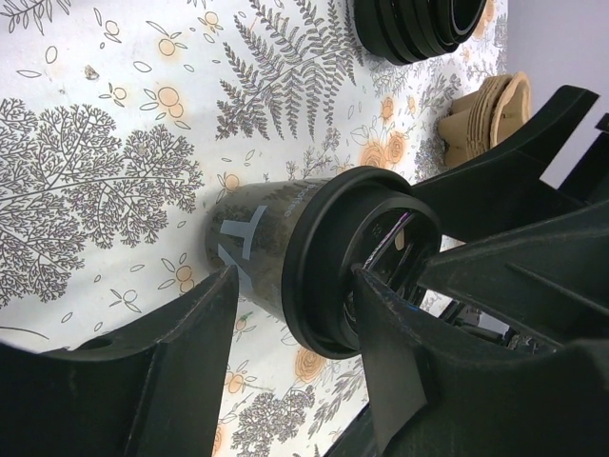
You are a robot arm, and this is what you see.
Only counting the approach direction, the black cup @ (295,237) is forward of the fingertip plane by 0.007m.
